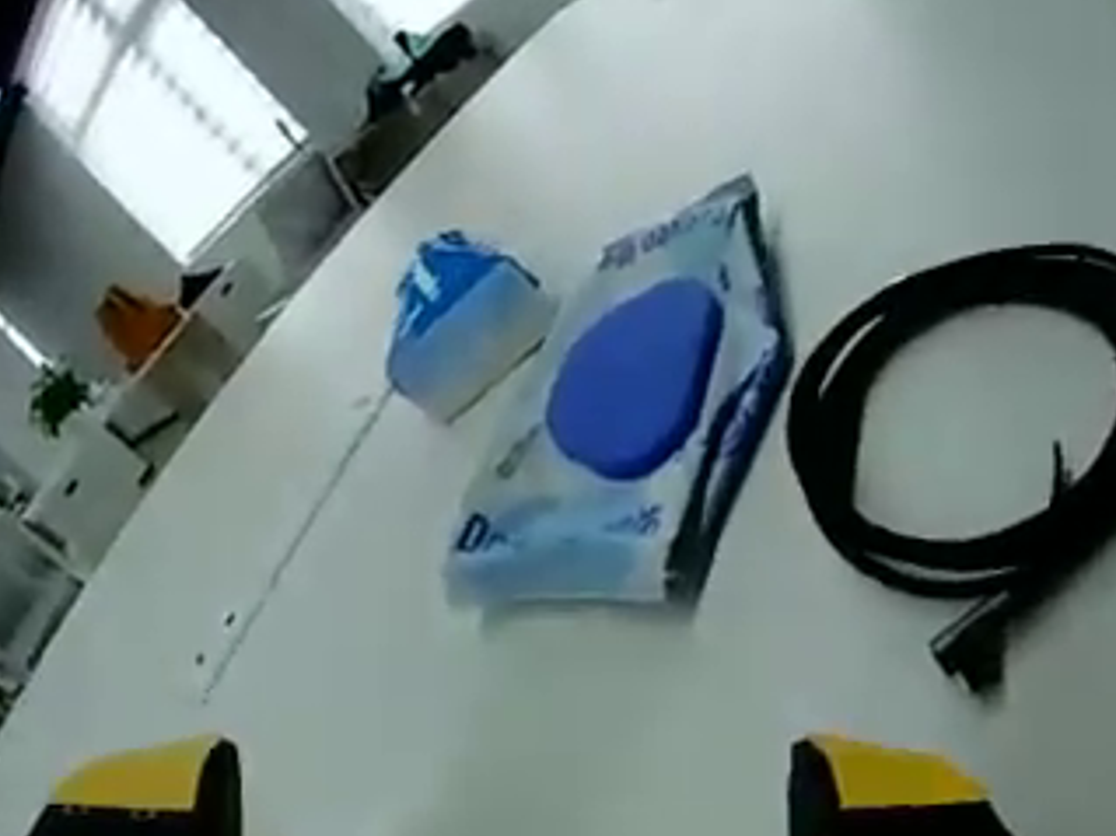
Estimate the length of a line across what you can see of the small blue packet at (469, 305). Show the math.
Real span: about 10.3 cm
Opposite edges: (409, 401), (503, 254)
Span in pixels = sqrt((503 - 409)^2 + (401 - 254)^2) = 174 px
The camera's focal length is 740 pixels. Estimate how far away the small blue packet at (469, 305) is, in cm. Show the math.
Distance = focal length * real span / span in pixels = 740 * 10.3 / 174 = 43.8 cm
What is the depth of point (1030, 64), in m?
0.30
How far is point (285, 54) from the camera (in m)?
2.82
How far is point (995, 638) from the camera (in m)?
0.15
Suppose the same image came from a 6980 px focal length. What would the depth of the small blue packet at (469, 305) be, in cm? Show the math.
Distance = focal length * real span / span in pixels = 6980 * 10.3 / 174 = 413.2 cm
